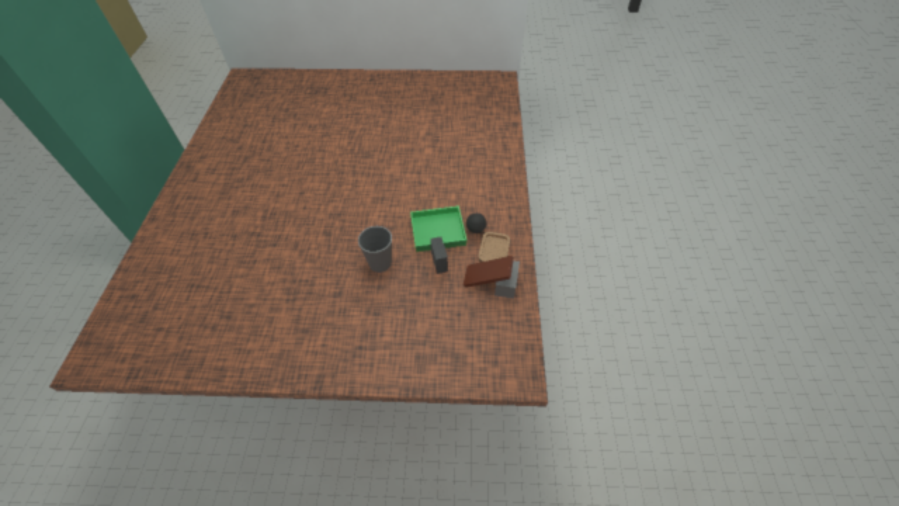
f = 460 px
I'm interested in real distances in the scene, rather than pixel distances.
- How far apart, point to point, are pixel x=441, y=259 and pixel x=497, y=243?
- ~18.1 centimeters.
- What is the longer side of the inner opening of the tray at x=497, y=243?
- ~8.6 centimeters.
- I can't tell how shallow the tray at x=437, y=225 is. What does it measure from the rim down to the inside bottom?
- ~2.1 centimeters.
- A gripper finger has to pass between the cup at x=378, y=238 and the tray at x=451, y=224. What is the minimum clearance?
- ~6.6 centimeters.
